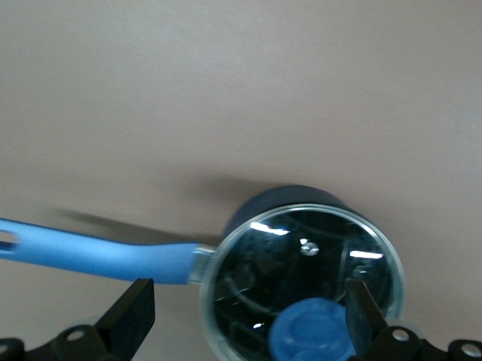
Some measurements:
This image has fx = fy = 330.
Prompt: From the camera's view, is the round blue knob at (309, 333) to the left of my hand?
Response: No.

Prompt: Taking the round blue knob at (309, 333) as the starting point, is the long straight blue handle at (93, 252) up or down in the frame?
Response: Up.

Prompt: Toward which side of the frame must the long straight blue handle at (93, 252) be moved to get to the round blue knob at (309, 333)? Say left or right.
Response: Right.

